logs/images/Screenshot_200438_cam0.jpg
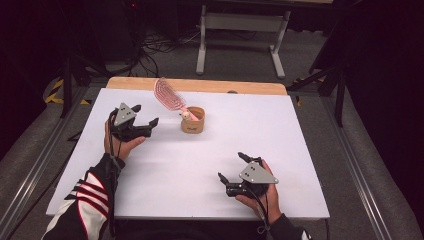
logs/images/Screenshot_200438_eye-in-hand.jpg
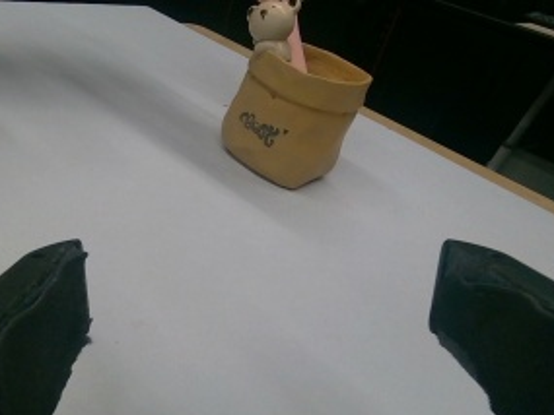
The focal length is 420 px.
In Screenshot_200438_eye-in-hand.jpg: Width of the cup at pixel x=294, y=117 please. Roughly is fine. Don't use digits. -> seven centimetres
